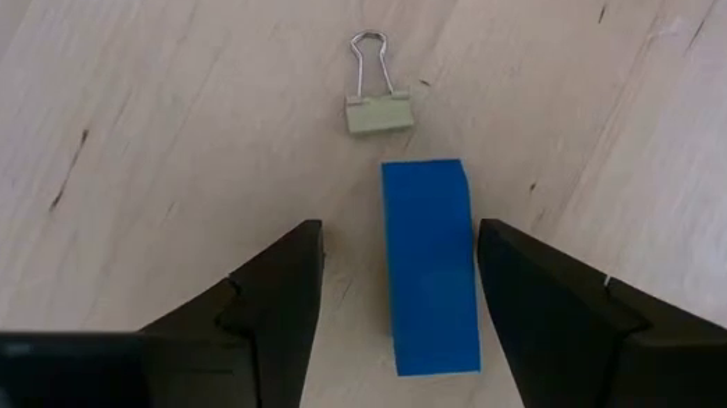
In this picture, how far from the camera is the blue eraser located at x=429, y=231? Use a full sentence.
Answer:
The distance from the camera to the blue eraser is 0.101 m.
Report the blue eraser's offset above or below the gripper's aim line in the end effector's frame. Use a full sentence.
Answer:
Looking through the wrist camera, the vertical separation between the gripper's forward line and the blue eraser is 0.006 m up.
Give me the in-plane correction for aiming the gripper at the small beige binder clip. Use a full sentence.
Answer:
The end effector points straight at the small beige binder clip after shifting 0.003 m to the left and 0.029 m up.
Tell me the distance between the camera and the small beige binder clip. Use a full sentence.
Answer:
The camera sees the small beige binder clip at a depth of 0.106 m.
